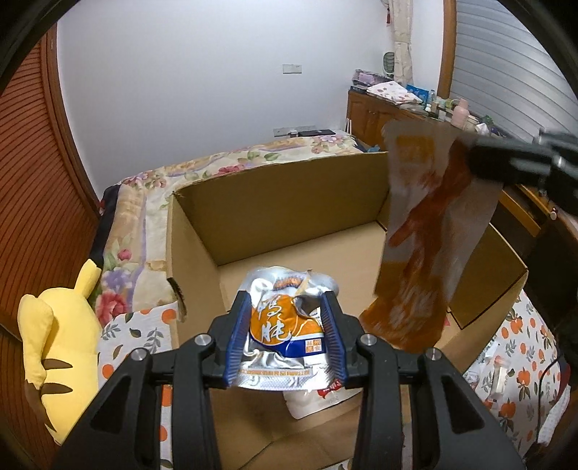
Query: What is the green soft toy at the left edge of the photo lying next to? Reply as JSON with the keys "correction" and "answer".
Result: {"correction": "the soft toy is yellow, not green", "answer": "a cardboard box"}
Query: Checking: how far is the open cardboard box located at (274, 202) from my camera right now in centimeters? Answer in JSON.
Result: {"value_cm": 24.8}
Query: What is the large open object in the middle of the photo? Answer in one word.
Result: Box
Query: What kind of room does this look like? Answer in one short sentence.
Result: It looks like a bedroom.
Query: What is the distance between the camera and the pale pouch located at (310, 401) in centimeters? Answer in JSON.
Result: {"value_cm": 16.0}
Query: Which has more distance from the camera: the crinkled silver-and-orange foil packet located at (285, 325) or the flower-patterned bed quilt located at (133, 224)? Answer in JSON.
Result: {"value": "flower-patterned bed quilt"}
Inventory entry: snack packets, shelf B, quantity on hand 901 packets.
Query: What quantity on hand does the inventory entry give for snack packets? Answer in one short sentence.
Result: The entry gives 901 packets on hand.
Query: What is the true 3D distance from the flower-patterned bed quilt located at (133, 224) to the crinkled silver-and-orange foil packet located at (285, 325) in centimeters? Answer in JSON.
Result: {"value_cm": 75.4}
